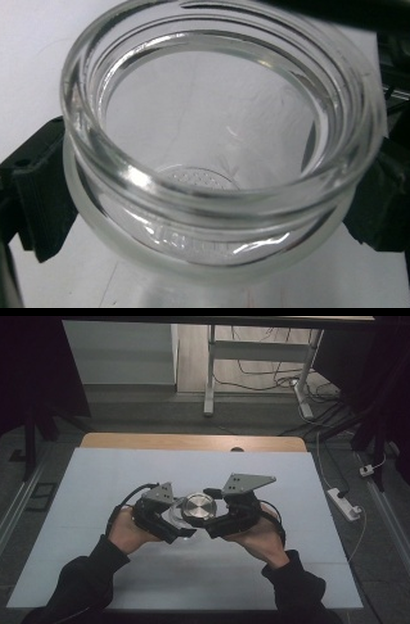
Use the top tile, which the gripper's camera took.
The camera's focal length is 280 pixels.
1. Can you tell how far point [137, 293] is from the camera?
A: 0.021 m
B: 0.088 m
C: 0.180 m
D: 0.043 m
C: 0.180 m
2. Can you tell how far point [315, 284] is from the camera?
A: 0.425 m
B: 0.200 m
B: 0.200 m
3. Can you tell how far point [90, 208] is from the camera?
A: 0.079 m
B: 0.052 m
A: 0.079 m
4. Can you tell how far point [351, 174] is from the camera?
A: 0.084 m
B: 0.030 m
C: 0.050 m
A: 0.084 m
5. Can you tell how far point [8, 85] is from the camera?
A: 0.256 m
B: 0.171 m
A: 0.256 m
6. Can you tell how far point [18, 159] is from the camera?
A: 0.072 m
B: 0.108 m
A: 0.072 m
